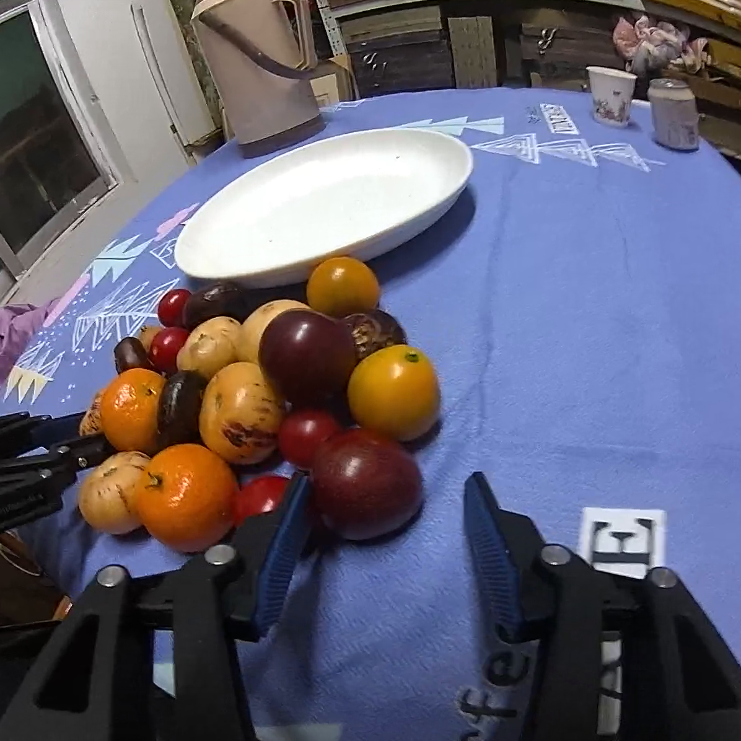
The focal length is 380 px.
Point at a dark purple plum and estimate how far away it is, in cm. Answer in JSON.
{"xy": [368, 486], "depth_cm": 11.6}
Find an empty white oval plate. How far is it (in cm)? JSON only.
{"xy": [269, 272], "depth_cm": 20.4}
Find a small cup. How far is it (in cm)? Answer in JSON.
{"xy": [609, 96], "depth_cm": 33.3}
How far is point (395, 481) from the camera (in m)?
0.118
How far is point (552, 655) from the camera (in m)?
0.048
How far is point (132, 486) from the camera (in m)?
0.138
